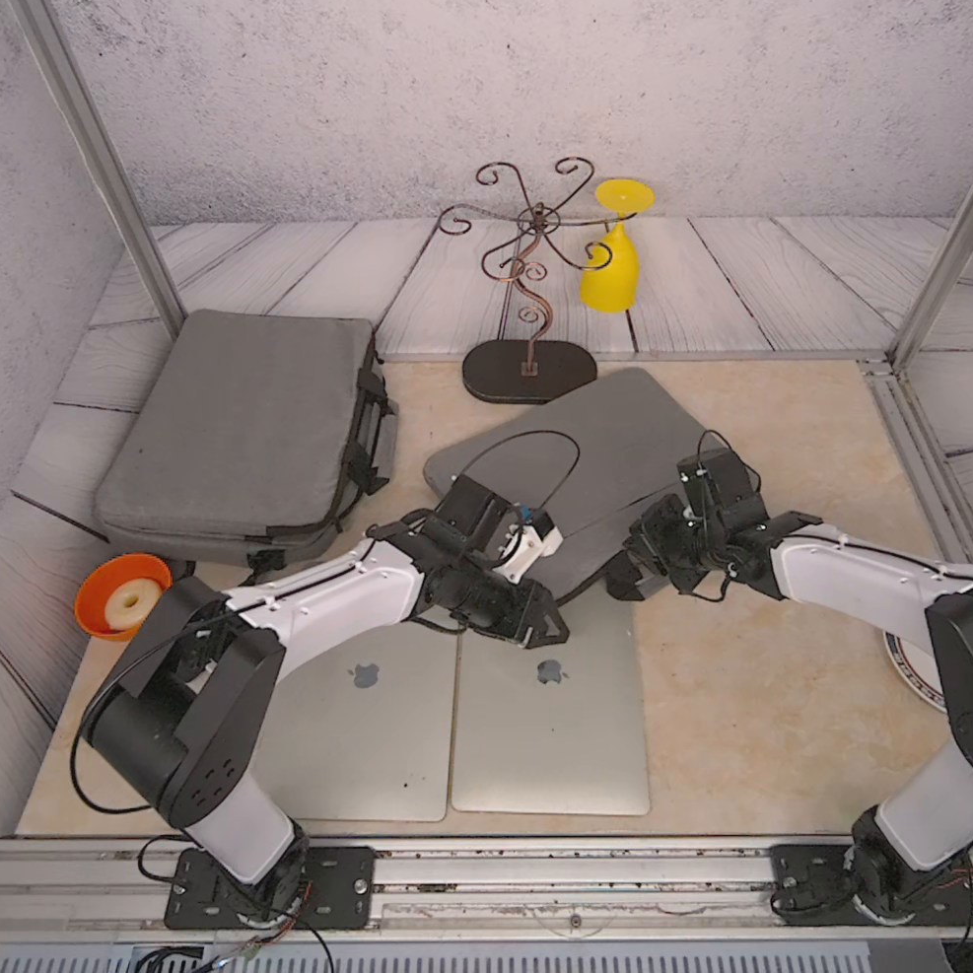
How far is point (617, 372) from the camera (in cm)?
121.2
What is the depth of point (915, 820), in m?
0.613
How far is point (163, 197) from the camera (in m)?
1.045
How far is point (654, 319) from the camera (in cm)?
123.0
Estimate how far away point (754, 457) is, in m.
1.100
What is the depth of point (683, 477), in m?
0.768
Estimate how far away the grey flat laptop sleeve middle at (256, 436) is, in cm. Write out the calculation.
Endpoints: (129, 429), (382, 444)
Actual size: about 34.7 cm
Size in pixels = sqrt((382 - 129)^2 + (444 - 429)^2) = 253 px
Focal length: about 740 px
Distance from the camera = focal length * actual size / size in pixels = 740 * 34.7 / 253 = 101.5 cm
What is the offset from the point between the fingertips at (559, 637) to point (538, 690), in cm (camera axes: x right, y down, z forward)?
-2.2, 7.3, 3.3
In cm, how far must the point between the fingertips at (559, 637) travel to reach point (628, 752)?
14.5
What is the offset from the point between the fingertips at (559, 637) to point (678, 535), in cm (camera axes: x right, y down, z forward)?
12.9, -11.9, -2.5
